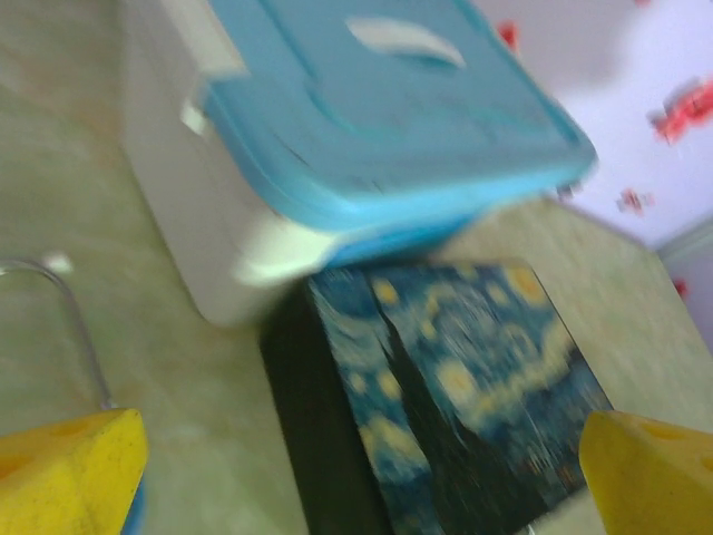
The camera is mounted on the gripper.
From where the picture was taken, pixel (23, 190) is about 29.2 centimetres away.
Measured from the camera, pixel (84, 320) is 26.8 centimetres away.
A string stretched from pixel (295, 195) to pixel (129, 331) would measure 17.7 centimetres.
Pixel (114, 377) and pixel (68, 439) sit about 21.1 centimetres from each other.
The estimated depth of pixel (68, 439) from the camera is 7.4 centimetres.
